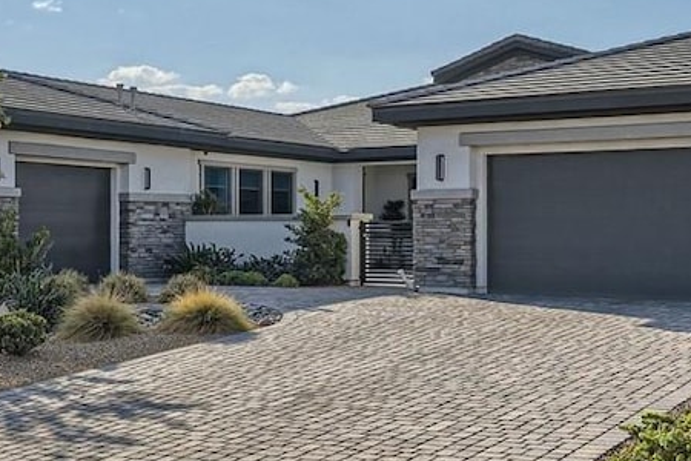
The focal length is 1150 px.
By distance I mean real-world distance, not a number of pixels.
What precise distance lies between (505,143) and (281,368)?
839 centimetres

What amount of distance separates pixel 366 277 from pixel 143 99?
8025mm

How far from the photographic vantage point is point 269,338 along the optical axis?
13410mm

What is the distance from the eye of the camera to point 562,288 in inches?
728

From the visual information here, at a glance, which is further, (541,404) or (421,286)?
(421,286)

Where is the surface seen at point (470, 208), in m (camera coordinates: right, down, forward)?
(2.05, -0.36, 18.94)

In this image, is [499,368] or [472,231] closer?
[499,368]

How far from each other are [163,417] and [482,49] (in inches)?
858

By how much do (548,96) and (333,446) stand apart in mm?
10775

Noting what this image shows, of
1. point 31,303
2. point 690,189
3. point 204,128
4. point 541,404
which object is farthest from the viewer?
point 204,128

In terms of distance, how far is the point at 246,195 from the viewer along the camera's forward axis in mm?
26594

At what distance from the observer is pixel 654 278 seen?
17.8 metres

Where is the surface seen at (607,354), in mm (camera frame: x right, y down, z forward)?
(2684, 1273, 11852)

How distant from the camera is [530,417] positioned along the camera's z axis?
8.86 m

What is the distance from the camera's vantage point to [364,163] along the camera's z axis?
28.7m

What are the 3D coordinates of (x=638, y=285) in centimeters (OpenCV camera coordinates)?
(451, 85, 1787)

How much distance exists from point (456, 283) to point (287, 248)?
4.58m

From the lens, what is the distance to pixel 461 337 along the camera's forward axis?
13170 mm

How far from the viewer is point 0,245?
1915 centimetres

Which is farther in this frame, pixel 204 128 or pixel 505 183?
pixel 204 128

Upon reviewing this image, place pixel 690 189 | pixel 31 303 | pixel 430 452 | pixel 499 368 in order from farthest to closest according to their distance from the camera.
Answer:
pixel 690 189 → pixel 31 303 → pixel 499 368 → pixel 430 452

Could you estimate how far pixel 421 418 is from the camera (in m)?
8.97

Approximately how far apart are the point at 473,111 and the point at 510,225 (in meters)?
2.00
